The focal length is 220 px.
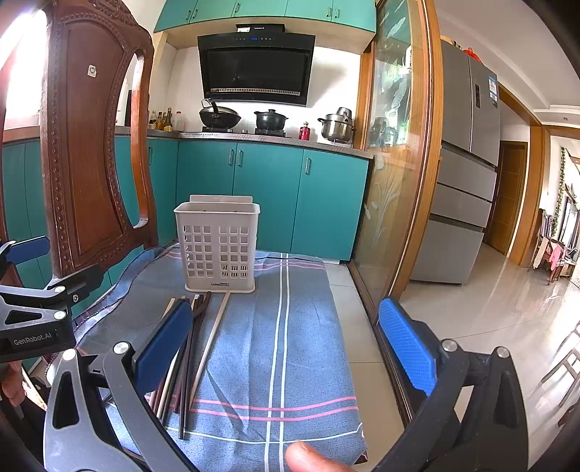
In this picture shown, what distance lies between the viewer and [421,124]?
705 mm

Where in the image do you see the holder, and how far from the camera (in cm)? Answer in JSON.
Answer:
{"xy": [217, 243], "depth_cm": 36.2}

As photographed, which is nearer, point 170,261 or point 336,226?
point 170,261

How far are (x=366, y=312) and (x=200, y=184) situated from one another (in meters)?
1.29

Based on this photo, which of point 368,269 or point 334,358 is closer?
point 334,358

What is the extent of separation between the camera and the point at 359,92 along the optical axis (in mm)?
1549

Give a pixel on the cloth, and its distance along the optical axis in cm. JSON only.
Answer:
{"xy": [290, 345], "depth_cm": 28.6}

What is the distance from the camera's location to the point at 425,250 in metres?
1.28

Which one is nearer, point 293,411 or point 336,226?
point 293,411

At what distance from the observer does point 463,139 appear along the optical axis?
1031mm

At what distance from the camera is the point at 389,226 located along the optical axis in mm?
996

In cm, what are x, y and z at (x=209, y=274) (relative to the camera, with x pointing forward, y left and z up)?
(38.2, 14.0, -7.0)

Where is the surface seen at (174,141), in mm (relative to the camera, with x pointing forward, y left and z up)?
(1235, 740, 617)

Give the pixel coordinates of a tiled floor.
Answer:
(471, 320)

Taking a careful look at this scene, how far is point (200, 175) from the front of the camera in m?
1.36

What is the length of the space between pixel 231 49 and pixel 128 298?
179.1cm

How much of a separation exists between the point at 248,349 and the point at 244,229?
7.38 inches

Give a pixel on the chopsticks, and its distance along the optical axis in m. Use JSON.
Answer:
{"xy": [210, 345], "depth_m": 0.268}

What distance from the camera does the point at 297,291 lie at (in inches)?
16.01

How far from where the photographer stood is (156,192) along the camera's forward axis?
3.760 feet

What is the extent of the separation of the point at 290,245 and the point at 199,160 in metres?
0.83
